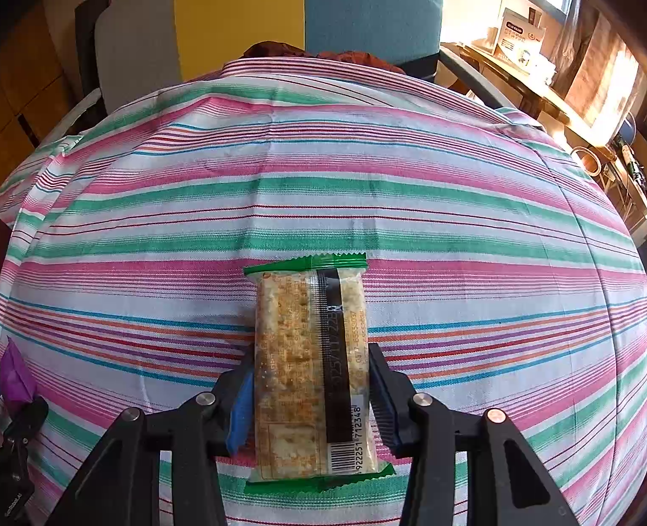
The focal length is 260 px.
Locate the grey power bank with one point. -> I don't see any grey power bank in this image.
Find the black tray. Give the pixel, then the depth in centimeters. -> I can't answer that: there isn't a black tray in the photo.
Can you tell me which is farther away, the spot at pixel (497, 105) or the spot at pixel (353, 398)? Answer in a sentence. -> Seen from the camera, of the spot at pixel (497, 105) and the spot at pixel (353, 398) the further one is the spot at pixel (497, 105).
